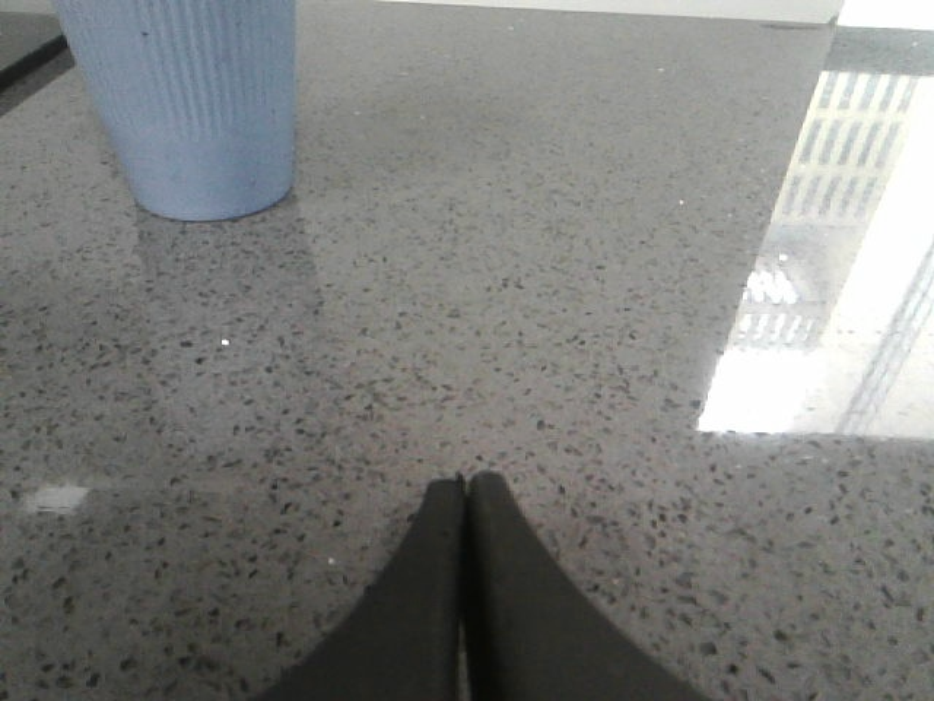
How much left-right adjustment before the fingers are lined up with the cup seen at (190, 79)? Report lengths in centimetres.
8.8 cm to the left
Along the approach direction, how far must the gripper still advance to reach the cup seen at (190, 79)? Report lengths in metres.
~0.137 m
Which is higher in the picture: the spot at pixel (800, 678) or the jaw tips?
the jaw tips
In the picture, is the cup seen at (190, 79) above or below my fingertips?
above
